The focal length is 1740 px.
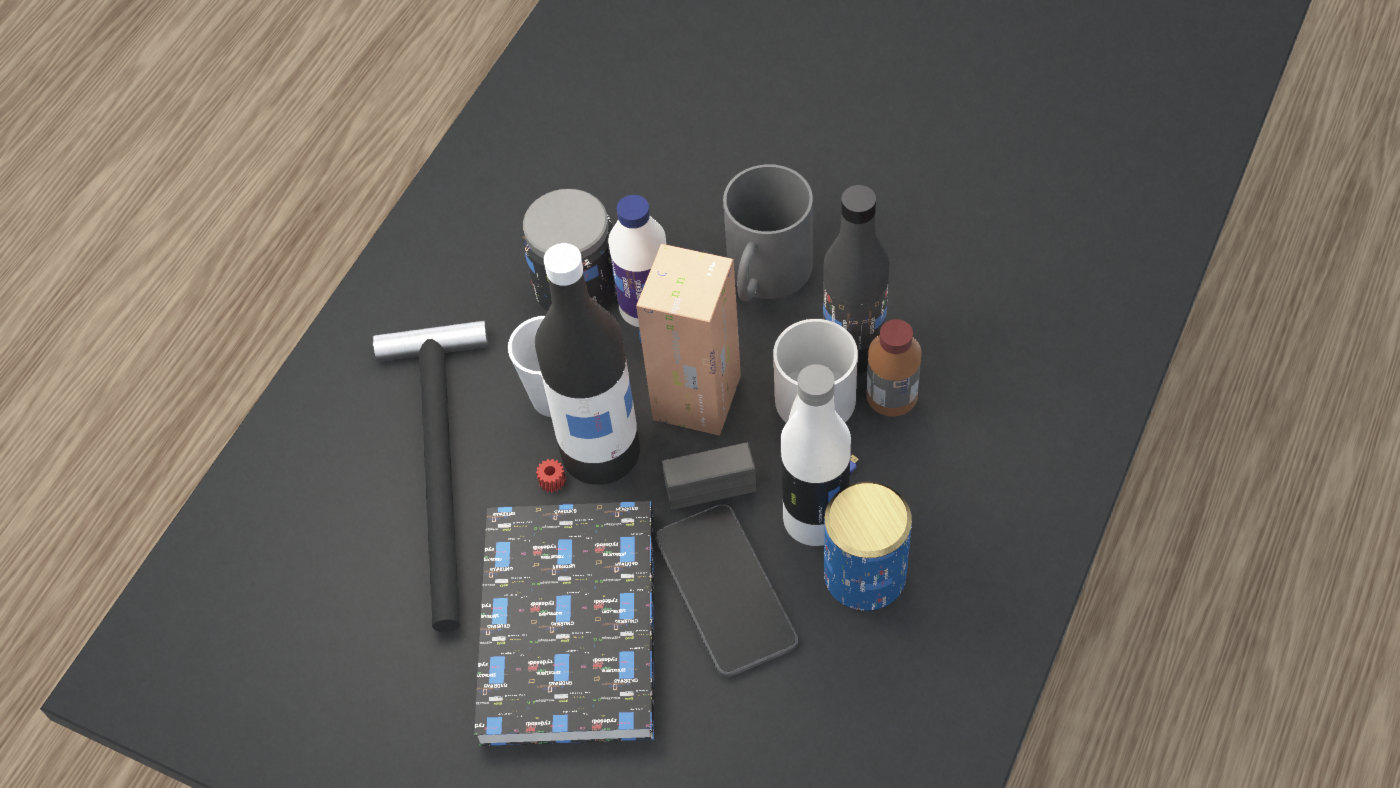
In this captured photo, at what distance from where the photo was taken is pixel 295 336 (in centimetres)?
249.9

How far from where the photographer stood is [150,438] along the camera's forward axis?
2417 mm

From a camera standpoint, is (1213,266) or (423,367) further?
(1213,266)

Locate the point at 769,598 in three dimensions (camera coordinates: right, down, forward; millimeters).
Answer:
(62, 183, 1557)

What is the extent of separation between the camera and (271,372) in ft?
8.093

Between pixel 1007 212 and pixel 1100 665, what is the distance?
66.4 cm

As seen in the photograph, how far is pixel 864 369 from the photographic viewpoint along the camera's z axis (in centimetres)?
168.9

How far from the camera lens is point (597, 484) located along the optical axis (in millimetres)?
1640

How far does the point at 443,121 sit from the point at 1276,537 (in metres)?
1.375

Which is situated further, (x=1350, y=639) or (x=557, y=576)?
(x=1350, y=639)

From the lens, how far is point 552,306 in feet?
4.799

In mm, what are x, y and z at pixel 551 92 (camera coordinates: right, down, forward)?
(-163, -332, 1915)

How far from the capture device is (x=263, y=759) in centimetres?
150.9

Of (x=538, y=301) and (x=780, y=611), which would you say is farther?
(x=538, y=301)

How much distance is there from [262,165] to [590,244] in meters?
1.184

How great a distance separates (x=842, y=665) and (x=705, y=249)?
0.480 metres

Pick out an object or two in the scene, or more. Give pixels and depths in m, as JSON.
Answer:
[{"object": "gear", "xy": [551, 475], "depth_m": 1.626}, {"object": "box", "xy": [690, 338], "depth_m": 1.536}]

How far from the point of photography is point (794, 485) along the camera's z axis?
1.514 m
